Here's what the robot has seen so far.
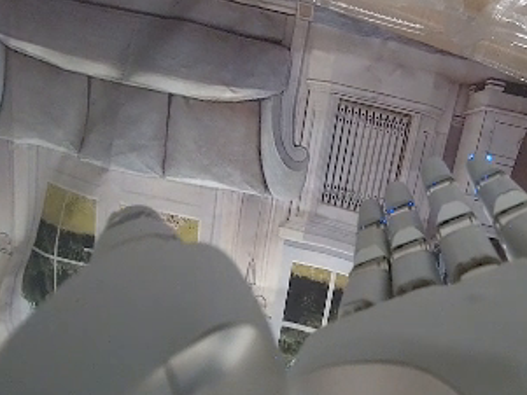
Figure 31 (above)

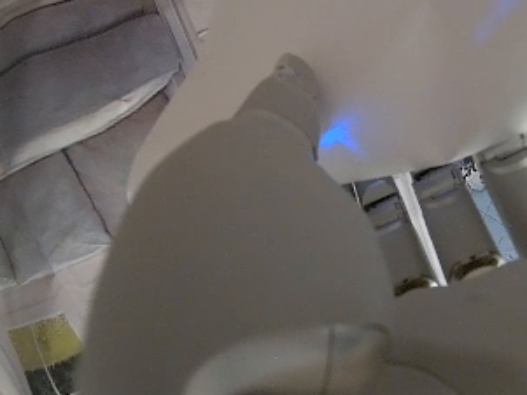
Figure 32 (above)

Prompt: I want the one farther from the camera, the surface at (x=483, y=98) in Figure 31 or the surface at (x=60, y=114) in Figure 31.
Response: surface at (x=60, y=114) in Figure 31

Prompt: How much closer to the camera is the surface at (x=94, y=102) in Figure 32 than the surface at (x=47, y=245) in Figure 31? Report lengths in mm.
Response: 276

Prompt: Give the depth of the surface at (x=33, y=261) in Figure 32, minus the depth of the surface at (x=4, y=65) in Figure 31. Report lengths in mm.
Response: -161

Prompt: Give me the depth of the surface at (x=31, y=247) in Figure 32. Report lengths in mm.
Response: 712

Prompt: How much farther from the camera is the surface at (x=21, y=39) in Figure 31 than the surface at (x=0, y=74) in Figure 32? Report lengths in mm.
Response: 189

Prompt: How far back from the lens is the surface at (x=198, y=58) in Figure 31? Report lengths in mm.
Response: 744

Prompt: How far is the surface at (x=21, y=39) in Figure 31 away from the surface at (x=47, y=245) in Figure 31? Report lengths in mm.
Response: 367

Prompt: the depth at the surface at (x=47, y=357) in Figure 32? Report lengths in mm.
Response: 747

